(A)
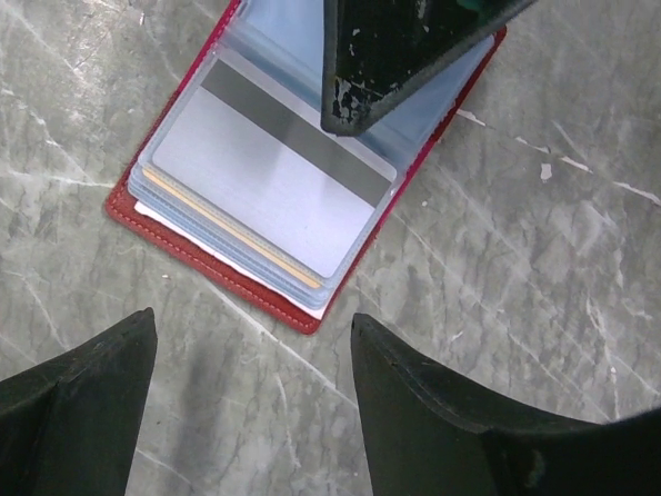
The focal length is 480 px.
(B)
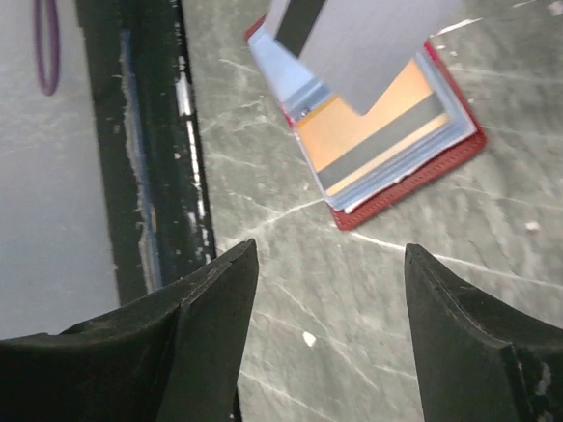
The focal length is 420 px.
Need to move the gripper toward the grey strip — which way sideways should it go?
Right.

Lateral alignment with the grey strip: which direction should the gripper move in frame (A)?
Left.

